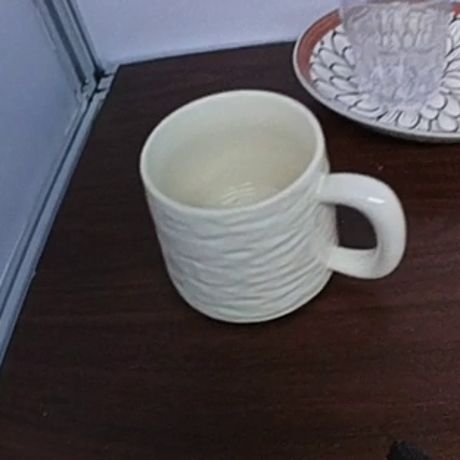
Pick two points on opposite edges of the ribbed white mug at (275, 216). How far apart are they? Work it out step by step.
True size: about 12.0 cm
Edges: (227, 91), (308, 300)
Apparent size = sqrt((308 - 227)^2 + (300 - 91)^2) = 224 px
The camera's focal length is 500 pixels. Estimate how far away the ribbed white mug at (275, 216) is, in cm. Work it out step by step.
Distance from the camera = focal length * true size / apparent size = 500 * 12.0 / 224 = 26.8 cm
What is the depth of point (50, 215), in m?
0.372
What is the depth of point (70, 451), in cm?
23.8
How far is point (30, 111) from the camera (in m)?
0.438
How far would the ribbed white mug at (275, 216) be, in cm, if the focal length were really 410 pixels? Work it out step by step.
Distance from the camera = focal length * true size / apparent size = 410 * 12.0 / 224 = 22.0 cm
